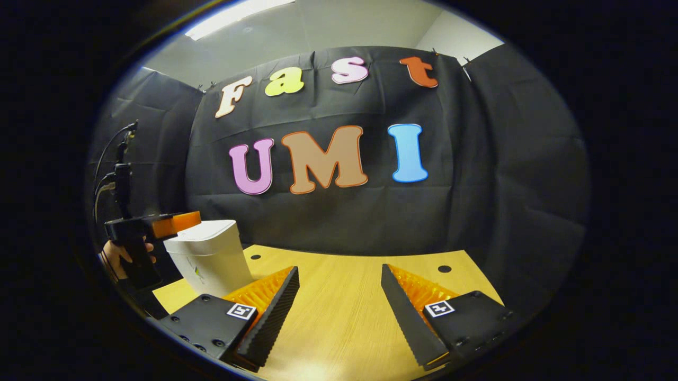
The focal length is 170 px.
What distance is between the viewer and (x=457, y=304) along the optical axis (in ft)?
0.207

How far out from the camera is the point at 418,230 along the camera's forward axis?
720 millimetres

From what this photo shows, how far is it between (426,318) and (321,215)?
0.760 m

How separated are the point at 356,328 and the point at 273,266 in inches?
18.30

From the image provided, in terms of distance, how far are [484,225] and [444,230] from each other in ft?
0.767

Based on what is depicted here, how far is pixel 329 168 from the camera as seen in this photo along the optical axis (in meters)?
0.761

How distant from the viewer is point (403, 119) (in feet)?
2.128

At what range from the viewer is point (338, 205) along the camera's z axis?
78.8 cm

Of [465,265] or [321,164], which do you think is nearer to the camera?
[465,265]

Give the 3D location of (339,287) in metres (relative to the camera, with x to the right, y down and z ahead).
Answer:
(0.013, 0.296, 0.511)

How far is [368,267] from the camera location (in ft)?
2.051

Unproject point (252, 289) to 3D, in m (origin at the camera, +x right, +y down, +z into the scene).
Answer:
(-0.058, 0.066, 0.101)

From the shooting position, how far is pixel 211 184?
93.1 centimetres

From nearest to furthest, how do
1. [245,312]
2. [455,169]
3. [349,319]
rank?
1. [245,312]
2. [349,319]
3. [455,169]

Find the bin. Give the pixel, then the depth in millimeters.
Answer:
(208, 259), 308 millimeters

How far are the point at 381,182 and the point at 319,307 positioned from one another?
0.593 metres

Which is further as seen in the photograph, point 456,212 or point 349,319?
point 456,212

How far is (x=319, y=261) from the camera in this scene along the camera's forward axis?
70.2 centimetres
